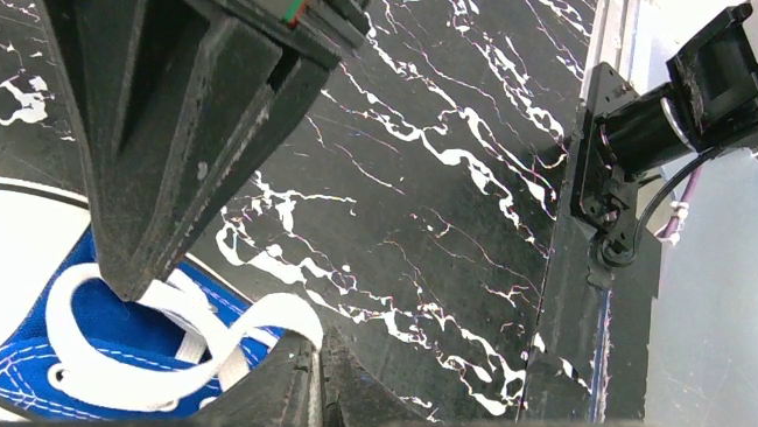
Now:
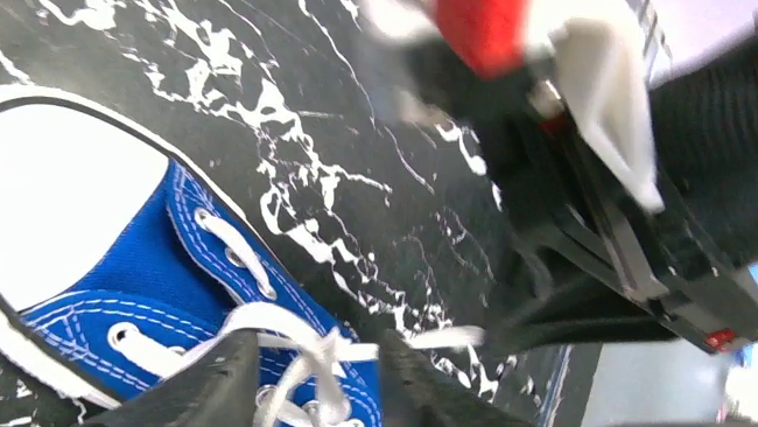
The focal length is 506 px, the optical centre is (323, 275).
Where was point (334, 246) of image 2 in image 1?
[302, 266]
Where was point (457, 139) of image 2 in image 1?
[419, 137]
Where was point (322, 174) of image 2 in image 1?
[277, 201]
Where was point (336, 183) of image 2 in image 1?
[293, 206]
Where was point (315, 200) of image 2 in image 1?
[273, 226]
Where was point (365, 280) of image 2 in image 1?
[343, 292]
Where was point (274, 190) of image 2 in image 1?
[228, 225]
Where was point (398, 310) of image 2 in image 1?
[387, 316]
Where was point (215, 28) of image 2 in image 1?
hidden
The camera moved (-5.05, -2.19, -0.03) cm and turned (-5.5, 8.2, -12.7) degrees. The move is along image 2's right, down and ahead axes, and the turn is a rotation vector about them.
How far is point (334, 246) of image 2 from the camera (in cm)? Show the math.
In image 1: (302, 266)
Lens distortion: small
With the camera's turn undone = (302, 266) rotated by (5.5, -8.2, 12.7) degrees = (237, 204)
Parallax in x = 237 − 334 = -97 px
Pixels from centre = 237 − 323 = -86 px
Depth = (focal length × move right − pixels from centre × move ahead) ÷ parallax = (506 × (-5.05) − (-86) × (-0.03)) ÷ (-97) = (-2555.3 − 2.58) ÷ (-97) = -2557.88 ÷ (-97) = 26.4 cm
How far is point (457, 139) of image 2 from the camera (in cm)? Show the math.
In image 1: (419, 137)
Lens distortion: small
With the camera's turn undone = (419, 137) rotated by (5.5, -8.2, 12.7) degrees = (381, 104)
Parallax in x = 381 − 457 = -76 px
Pixels from centre = 381 − 323 = 58 px
Depth = (focal length × move right − pixels from centre × move ahead) ÷ parallax = (506 × (-5.05) − 58 × (-0.03)) ÷ (-76) = (-2555.3 − (-1.74)) ÷ (-76) = -2553.56 ÷ (-76) = 33.6 cm
